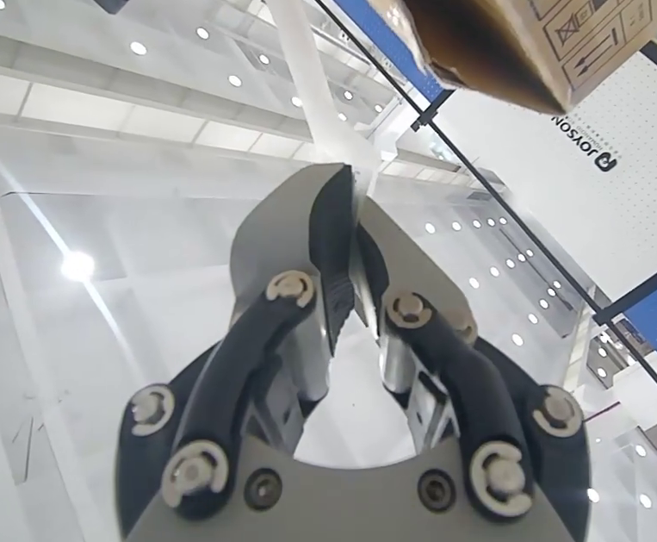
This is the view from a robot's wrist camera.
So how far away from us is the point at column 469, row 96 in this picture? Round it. 221 cm.
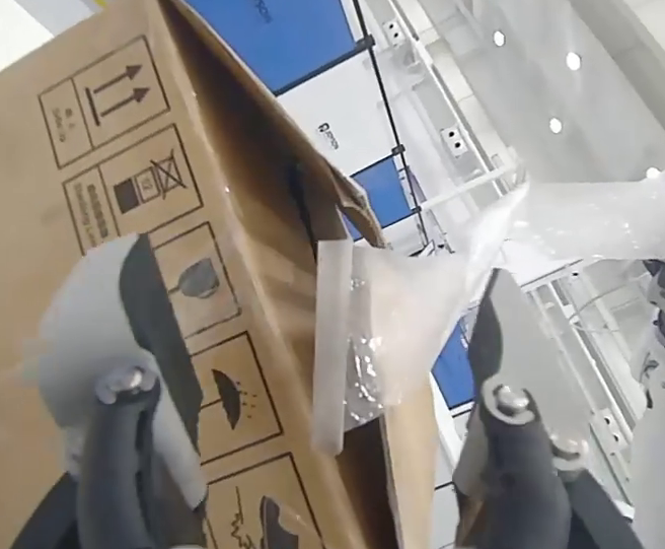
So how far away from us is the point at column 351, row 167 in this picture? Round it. 409 cm.
